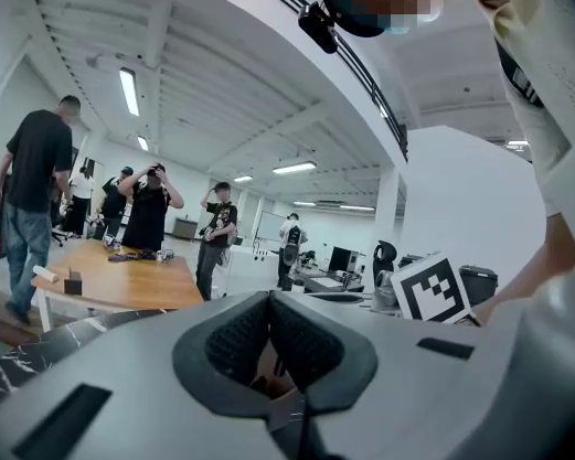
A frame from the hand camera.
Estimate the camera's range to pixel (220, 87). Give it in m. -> I'd say 1.64 m.
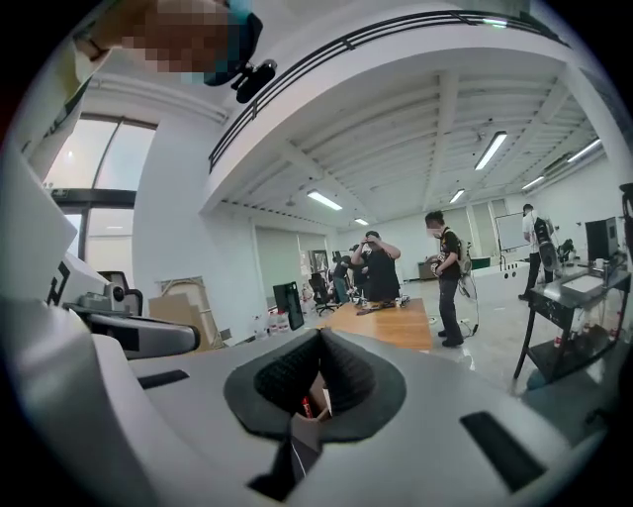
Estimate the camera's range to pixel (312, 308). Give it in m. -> I'd say 4.52 m.
